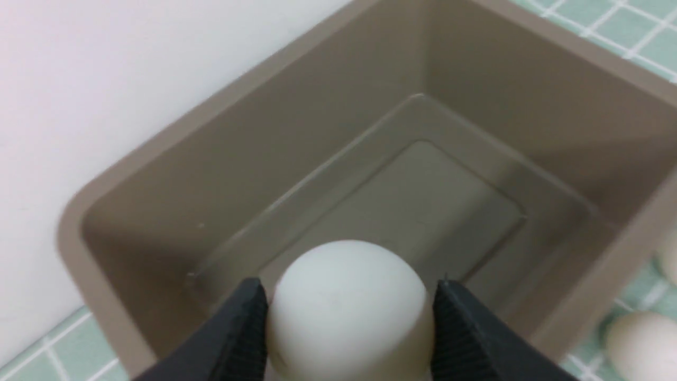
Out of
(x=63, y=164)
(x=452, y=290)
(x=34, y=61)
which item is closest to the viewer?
(x=452, y=290)

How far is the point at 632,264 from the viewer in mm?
210

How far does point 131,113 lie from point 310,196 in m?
0.137

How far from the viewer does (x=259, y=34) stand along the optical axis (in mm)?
327

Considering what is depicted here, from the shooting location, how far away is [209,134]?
0.299m

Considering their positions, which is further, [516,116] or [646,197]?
[516,116]

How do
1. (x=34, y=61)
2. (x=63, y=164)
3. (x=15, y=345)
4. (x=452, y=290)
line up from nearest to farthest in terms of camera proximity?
(x=452, y=290), (x=34, y=61), (x=63, y=164), (x=15, y=345)

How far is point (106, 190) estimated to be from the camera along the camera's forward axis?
0.268 m

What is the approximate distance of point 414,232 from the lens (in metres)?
0.340

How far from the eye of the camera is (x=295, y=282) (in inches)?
4.06

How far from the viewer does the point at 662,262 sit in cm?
30.6

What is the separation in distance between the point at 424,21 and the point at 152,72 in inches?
7.92

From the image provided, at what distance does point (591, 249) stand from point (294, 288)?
237 millimetres

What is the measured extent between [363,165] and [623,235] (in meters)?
0.197

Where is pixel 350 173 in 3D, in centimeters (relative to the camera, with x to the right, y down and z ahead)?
(0.8, -1.8, 37.6)

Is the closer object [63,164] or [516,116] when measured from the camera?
[63,164]

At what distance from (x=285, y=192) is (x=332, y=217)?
0.045 m

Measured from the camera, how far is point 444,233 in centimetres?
33.7

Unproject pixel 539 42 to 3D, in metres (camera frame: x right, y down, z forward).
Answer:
(0.126, -0.098, 0.305)

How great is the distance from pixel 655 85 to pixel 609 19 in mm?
212

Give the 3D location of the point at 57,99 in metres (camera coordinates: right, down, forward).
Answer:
(-0.156, -0.054, 0.265)

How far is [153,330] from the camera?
9.11 inches

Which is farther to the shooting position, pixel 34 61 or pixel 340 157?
pixel 340 157
